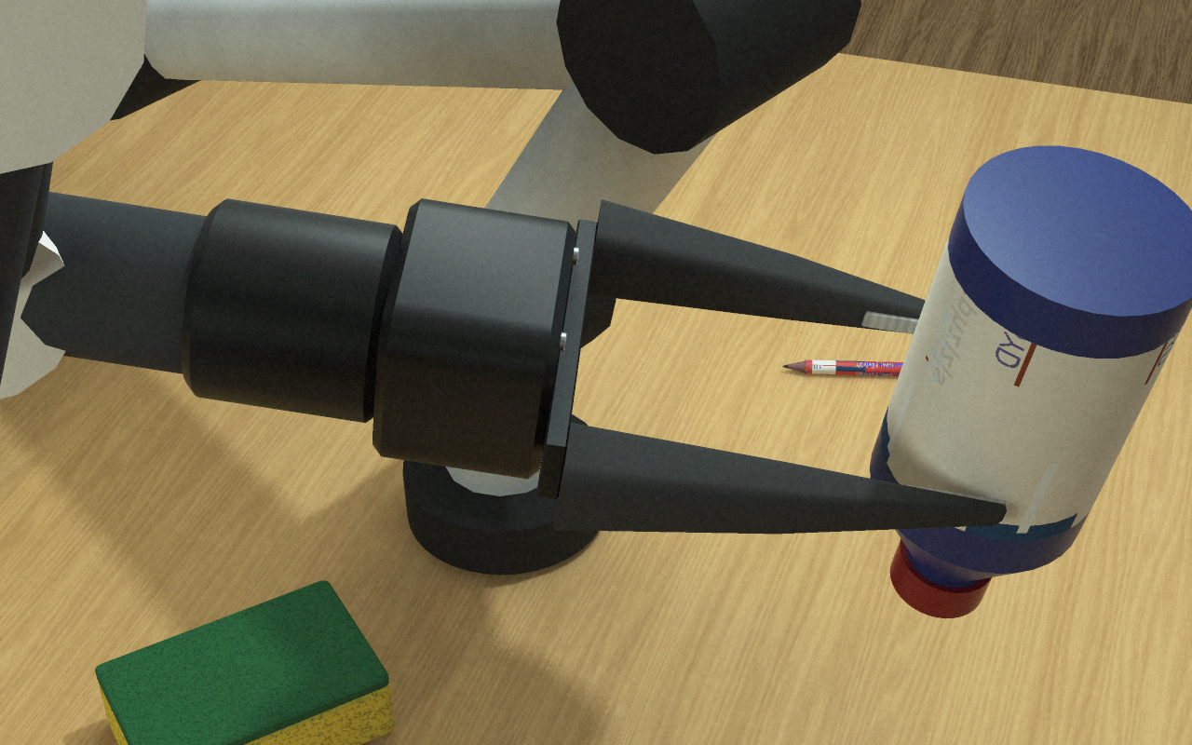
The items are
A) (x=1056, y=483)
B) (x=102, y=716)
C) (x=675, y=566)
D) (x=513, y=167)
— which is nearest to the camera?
(x=1056, y=483)

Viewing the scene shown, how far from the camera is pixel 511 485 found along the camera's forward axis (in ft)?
2.850

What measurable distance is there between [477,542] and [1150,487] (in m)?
0.333

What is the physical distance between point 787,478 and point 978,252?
7.8 cm

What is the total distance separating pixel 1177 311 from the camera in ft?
1.522

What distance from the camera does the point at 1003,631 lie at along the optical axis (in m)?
0.844

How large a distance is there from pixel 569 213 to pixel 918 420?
252 mm

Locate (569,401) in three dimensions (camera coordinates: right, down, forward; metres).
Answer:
(-0.007, 0.008, 0.500)

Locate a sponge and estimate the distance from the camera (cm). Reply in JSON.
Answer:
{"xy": [254, 680], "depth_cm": 78.2}

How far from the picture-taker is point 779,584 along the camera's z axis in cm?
87.1

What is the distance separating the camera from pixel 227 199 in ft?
1.705

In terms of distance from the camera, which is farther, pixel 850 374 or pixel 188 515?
pixel 850 374

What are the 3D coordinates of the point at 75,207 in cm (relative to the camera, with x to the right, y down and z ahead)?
(-14.2, -4.5, 51.3)

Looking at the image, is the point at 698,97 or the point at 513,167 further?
the point at 513,167

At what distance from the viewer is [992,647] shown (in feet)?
2.745

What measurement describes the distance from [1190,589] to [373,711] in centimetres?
37.8

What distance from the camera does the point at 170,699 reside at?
0.774 m

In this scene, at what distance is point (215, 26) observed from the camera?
0.846 metres
